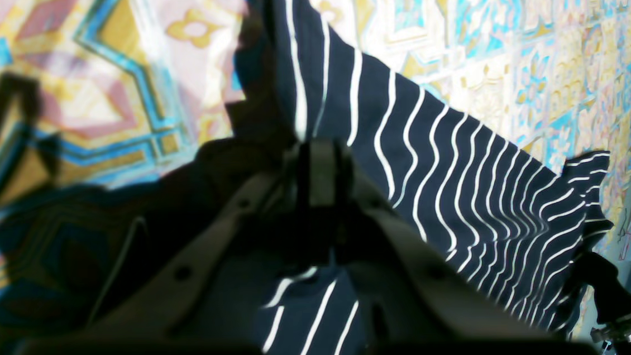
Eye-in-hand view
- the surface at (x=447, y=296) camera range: 5.8cm
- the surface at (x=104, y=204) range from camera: 10.0cm
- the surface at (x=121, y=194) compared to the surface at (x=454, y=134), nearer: the surface at (x=121, y=194)
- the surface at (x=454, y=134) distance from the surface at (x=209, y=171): 16.4cm
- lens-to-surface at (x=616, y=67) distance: 42.8cm
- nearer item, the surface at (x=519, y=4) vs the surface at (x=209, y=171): the surface at (x=209, y=171)
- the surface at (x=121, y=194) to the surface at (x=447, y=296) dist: 10.2cm
